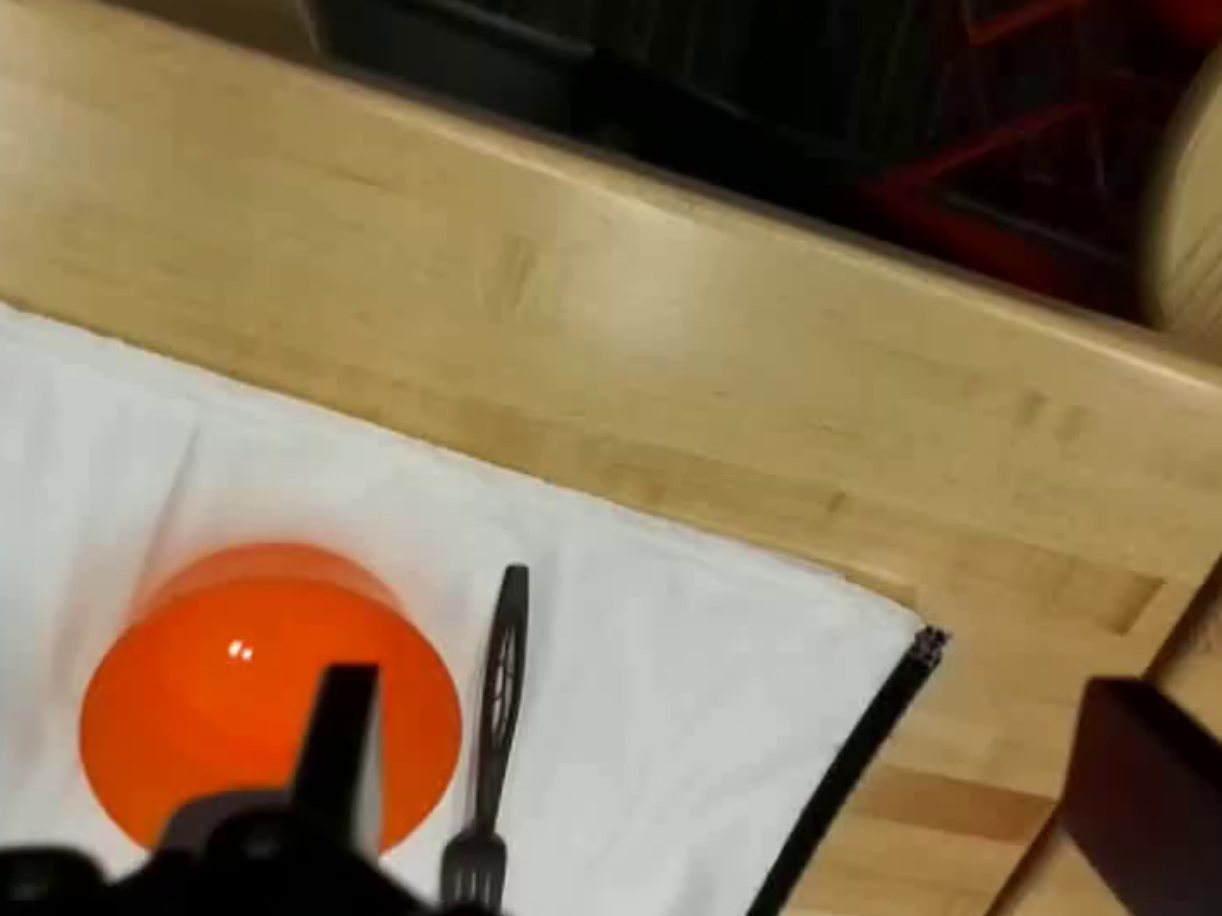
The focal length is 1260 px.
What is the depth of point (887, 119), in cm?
141.9
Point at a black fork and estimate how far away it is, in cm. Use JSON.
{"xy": [490, 757], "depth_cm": 44.8}
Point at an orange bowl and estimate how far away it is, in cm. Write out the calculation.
Position in the image: (210, 705)
Edge pixels: (85, 693), (458, 696)
Span in the image = √((458 − 85)² + (696 − 693)²) = 373 px
Physical span ≈ 11.8 cm
Depth = focal length × physical span / span in the image = 1260 × 11.8 / 373 = 39.9 cm
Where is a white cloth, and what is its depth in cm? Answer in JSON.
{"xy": [674, 722], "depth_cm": 46.3}
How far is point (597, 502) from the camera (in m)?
0.418
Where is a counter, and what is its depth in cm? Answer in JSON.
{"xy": [519, 361], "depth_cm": 39.6}
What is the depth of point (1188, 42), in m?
1.318
